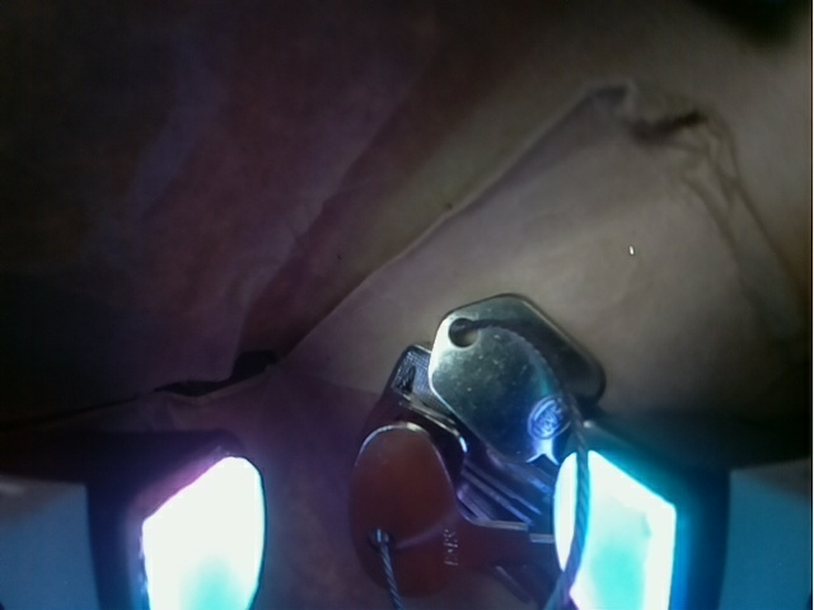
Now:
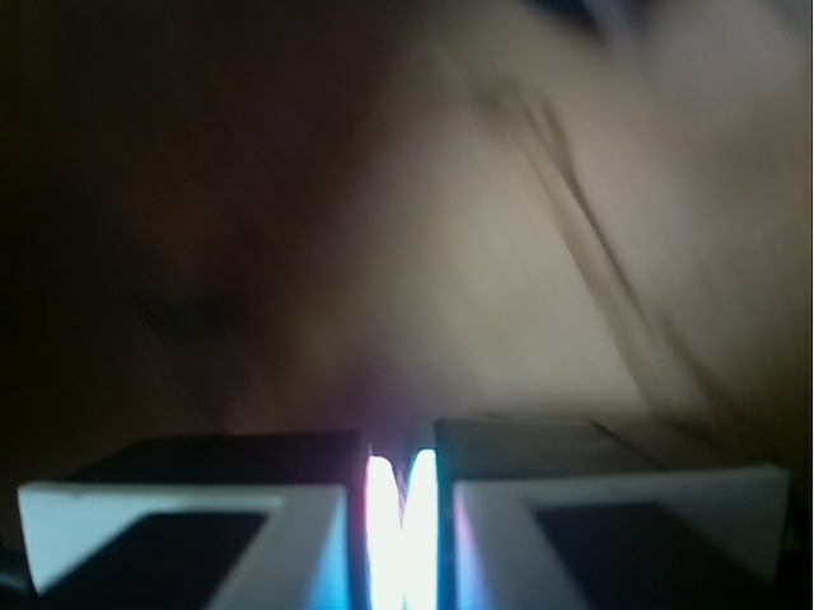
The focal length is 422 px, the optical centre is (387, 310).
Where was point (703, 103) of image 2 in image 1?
out of view
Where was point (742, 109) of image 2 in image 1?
out of view
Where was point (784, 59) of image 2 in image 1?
out of view
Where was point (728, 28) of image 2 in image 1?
out of view
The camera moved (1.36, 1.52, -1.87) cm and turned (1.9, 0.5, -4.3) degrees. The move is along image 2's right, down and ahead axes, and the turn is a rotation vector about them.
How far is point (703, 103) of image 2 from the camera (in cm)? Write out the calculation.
Same point in image 1: out of view, so can't triangulate
Depth by eye ≈ 6.8 cm
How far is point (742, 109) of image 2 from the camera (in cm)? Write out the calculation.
Same point in image 1: out of view, so can't triangulate
Depth by eye ≈ 6.5 cm
